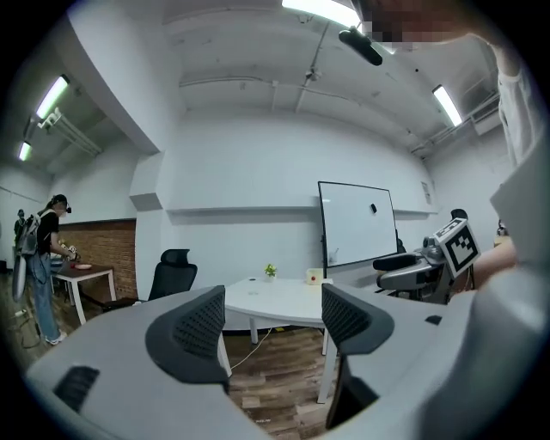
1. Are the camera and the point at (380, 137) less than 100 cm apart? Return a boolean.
False
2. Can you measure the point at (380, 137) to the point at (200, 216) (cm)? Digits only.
370
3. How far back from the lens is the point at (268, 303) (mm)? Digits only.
650
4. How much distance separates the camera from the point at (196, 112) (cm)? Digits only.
150
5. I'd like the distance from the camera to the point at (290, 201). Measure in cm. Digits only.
142
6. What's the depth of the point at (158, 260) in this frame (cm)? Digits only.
107
